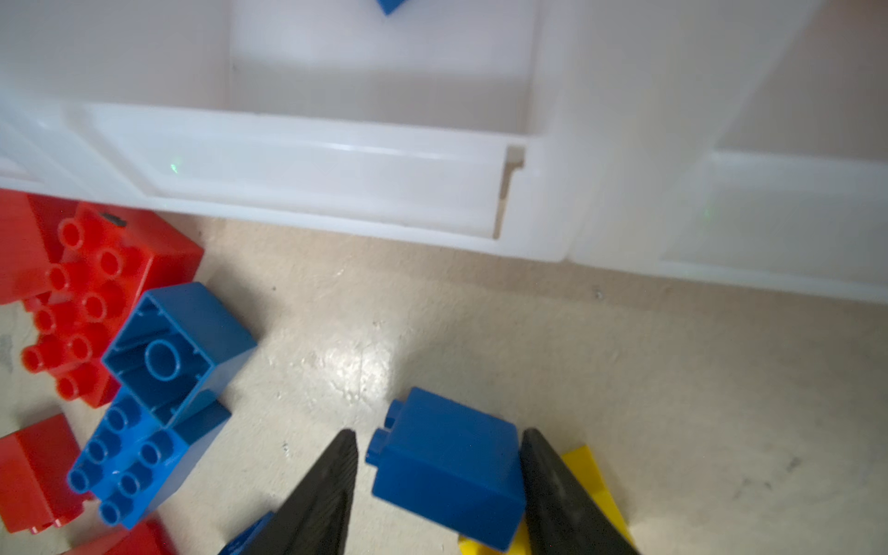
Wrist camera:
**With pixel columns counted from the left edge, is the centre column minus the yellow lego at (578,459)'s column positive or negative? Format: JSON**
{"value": "negative"}

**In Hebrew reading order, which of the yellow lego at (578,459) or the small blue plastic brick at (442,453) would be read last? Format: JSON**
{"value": "the small blue plastic brick"}

